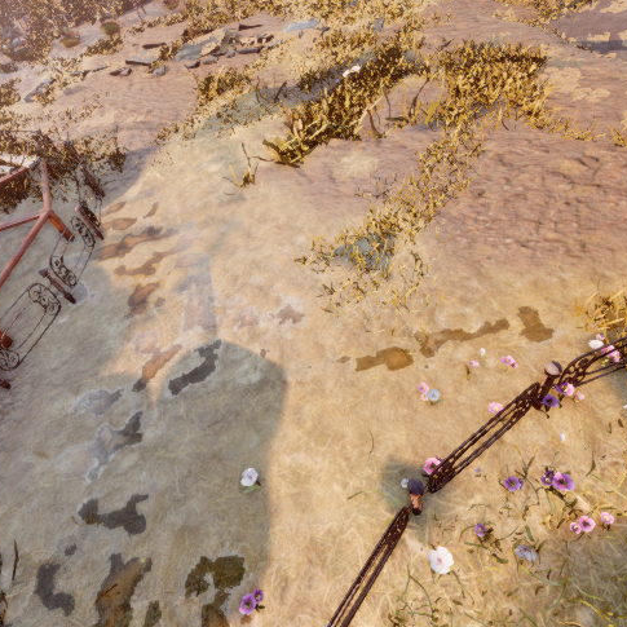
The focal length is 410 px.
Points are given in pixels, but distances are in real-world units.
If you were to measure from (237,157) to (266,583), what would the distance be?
937 cm

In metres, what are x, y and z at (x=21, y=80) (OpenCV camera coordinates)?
(-14.85, -11.84, 20.73)

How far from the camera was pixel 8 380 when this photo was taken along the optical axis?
7.51 meters

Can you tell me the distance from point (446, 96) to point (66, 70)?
62.8 ft

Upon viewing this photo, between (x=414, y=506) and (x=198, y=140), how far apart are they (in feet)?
35.6

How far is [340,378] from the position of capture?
6094 millimetres

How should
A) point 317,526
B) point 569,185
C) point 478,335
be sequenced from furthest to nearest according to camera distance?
point 569,185
point 478,335
point 317,526

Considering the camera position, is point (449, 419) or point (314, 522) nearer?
point (314, 522)

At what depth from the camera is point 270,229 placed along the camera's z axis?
859 centimetres

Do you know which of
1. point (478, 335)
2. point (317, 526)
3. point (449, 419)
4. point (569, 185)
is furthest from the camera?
point (569, 185)

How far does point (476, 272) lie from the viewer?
6767 millimetres

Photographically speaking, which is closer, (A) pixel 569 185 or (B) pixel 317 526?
(B) pixel 317 526

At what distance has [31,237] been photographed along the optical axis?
8.86 metres

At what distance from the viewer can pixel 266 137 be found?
11.0 m

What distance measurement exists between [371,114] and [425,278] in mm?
4834

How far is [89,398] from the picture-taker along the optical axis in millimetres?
6872

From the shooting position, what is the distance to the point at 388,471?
16.8 feet

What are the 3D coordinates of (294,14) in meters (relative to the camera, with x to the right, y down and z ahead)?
(-0.85, -13.10, 17.89)

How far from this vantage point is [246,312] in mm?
7319

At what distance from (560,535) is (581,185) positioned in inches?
233

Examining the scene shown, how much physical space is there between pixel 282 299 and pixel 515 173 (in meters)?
5.11

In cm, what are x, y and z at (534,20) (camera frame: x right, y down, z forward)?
(708, -942, 1312)

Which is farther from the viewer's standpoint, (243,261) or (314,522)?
(243,261)
